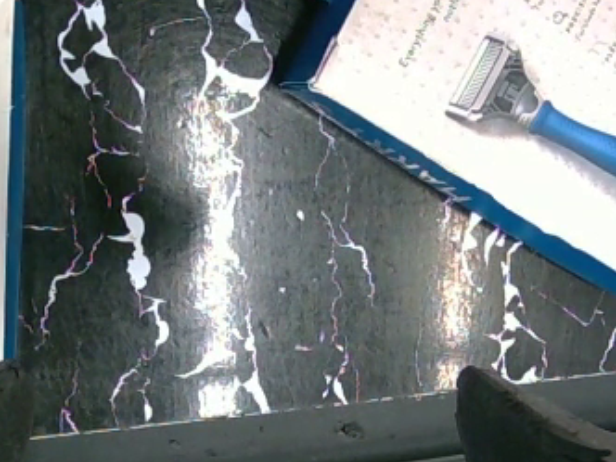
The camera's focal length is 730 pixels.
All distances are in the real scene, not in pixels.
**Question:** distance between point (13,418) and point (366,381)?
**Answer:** 0.192 meters

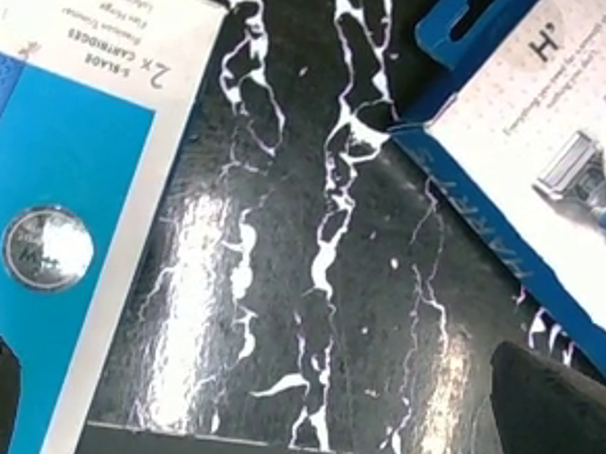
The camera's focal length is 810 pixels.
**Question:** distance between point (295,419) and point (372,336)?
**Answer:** 0.046 meters

